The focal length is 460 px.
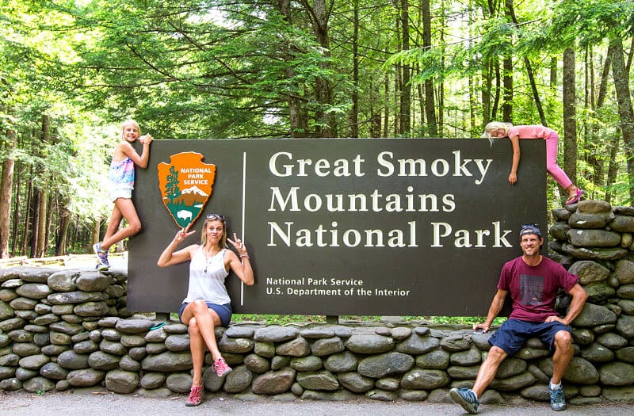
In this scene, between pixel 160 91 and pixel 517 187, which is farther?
pixel 160 91

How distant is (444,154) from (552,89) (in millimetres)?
9430

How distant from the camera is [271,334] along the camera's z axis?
4.26m

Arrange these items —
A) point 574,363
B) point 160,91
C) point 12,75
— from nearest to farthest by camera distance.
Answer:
1. point 574,363
2. point 160,91
3. point 12,75

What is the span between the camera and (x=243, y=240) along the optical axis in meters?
4.66

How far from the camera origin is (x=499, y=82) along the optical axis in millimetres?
11820

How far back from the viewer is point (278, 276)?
4.64 metres

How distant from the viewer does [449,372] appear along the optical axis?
13.7 feet

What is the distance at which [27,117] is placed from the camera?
8.92 metres

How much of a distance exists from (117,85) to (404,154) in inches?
224

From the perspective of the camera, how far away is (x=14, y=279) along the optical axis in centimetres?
463

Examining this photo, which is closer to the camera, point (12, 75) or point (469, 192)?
point (469, 192)

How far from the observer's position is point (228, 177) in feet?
15.5

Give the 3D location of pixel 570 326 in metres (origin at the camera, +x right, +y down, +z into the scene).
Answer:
(2.28, 1.06, 4.16)

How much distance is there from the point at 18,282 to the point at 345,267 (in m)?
3.25

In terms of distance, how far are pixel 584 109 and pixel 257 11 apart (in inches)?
278

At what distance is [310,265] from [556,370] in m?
2.36

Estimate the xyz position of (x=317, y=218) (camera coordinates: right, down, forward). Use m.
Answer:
(0.00, 0.10, 4.67)

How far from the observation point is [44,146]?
18781 mm

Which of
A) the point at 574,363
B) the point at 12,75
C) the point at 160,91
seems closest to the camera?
the point at 574,363

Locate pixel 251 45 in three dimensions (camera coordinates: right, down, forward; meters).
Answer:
(-1.10, -2.73, 7.77)

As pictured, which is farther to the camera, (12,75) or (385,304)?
(12,75)

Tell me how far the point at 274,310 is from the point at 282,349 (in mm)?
471
